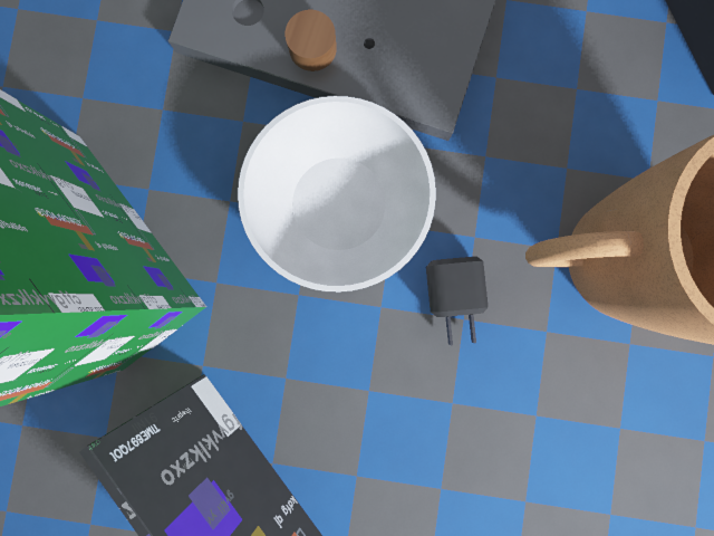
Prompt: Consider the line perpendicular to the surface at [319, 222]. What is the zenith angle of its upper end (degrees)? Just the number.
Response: 0

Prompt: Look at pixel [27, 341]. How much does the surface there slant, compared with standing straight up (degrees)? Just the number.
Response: 0

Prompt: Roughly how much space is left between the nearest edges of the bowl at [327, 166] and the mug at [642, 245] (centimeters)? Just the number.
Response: 4.8

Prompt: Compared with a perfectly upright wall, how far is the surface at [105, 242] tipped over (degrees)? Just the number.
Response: 0

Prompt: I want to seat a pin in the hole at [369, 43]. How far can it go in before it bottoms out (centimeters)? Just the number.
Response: 0.8

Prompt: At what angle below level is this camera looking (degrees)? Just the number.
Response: 86

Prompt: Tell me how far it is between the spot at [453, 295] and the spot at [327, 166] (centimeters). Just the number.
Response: 10.1

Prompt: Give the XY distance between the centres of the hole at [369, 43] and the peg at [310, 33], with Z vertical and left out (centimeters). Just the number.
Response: 3.2

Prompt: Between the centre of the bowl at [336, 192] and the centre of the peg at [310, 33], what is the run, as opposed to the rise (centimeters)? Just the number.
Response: 8.7

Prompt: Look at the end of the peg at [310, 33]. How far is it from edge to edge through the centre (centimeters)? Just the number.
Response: 2.7

